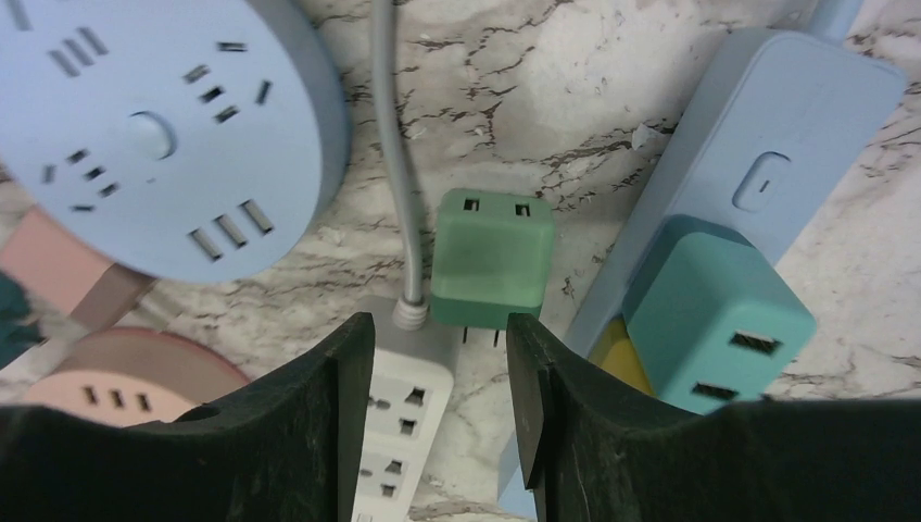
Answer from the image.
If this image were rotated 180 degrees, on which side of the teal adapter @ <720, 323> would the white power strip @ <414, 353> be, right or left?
Right.
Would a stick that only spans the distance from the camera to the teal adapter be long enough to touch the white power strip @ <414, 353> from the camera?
No.
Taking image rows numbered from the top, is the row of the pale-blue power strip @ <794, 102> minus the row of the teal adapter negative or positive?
Negative.
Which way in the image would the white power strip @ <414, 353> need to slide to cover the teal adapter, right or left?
Right.
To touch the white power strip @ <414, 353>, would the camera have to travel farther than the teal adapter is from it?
Yes.
